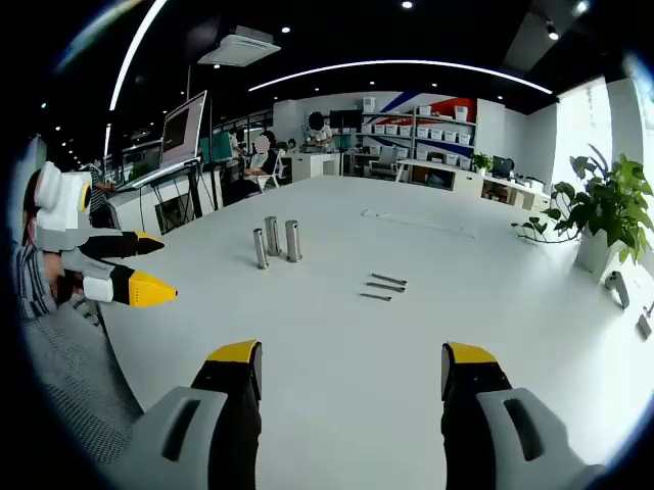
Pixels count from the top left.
From the camera, how far is the metal pins located at column 274, row 241?
A) 61 centimeters B) 35 centimeters
B

Estimate the camera's range to pixel column 400, row 276.
A) 14 centimeters B) 31 centimeters
B

What's the depth to pixel column 224, row 254?
A) 35 centimeters B) 55 centimeters
A

How far back from the lens is pixel column 374, row 103?
A) 250 centimeters B) 462 centimeters
B

Distance of pixel column 366, row 243 from the lens?
A) 59 centimeters B) 40 centimeters
B

Given 30 centimeters, is pixel column 230, row 218 nearer the camera than that?
A) No B) Yes
A

Identify the one closer to the camera: pixel column 401, row 127 or pixel column 479, row 268.
A) pixel column 479, row 268 B) pixel column 401, row 127
A

What distance is there between pixel column 479, row 268 and the metal pins located at column 274, row 241?
A) 36 centimeters B) 77 centimeters C) 17 centimeters
A

